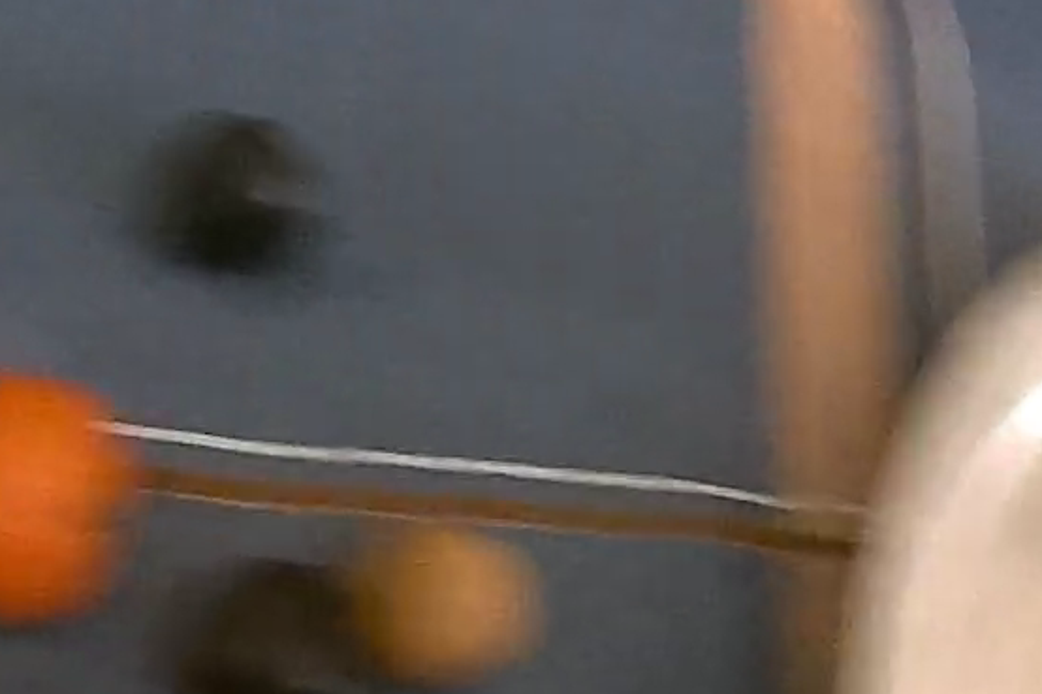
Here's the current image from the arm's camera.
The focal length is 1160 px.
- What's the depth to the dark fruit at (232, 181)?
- 0.175 m.
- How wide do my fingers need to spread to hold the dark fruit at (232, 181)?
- 0.027 m.
